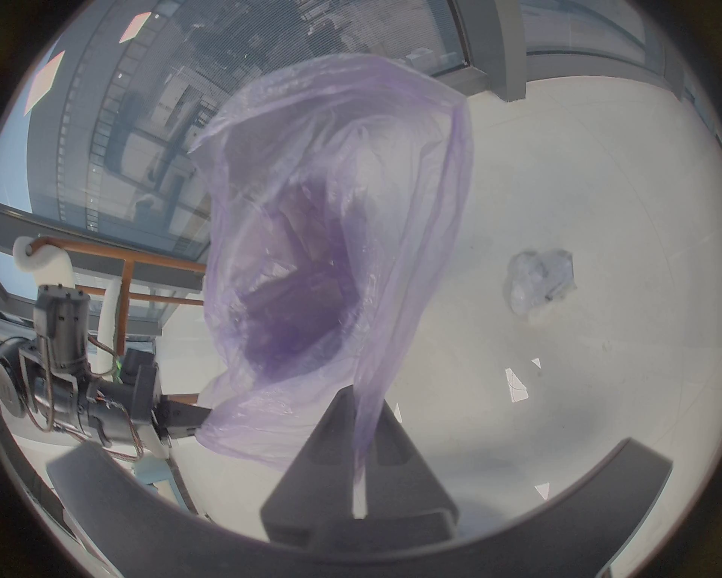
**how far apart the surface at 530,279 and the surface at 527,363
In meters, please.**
0.145

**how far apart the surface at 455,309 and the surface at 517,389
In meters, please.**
0.191

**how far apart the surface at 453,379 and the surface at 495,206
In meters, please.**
0.335

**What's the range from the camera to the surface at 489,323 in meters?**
0.298

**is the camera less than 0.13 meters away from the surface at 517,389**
Nope

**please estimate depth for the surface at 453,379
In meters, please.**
0.320

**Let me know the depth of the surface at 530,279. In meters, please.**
0.252

